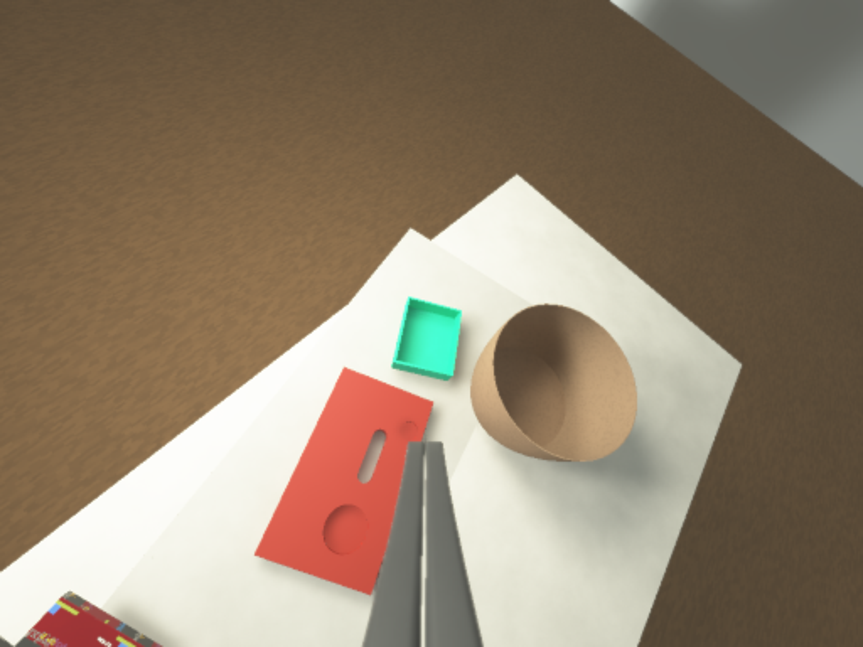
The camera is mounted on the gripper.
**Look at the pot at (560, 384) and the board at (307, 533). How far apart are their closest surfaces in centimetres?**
4.9 centimeters

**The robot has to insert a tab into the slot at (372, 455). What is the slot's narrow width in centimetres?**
1.7 centimeters

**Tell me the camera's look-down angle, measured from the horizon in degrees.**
63 degrees

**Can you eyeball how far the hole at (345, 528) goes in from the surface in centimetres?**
0.7 centimeters

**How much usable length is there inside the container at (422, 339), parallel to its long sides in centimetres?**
9.1 centimeters

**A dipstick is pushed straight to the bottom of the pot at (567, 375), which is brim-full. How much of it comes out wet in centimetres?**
11.1 centimeters

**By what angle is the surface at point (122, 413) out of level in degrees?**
0 degrees

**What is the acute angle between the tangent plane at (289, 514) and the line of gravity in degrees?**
90 degrees

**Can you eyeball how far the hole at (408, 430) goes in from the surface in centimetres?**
0.4 centimeters

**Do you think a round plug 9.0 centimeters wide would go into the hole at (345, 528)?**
no

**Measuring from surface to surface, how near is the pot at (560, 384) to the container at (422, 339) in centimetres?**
2.5 centimeters

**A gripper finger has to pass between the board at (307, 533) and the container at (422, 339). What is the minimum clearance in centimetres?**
2.5 centimeters

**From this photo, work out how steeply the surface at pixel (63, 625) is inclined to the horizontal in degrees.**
11 degrees

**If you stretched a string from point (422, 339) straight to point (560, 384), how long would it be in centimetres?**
21.0 centimeters

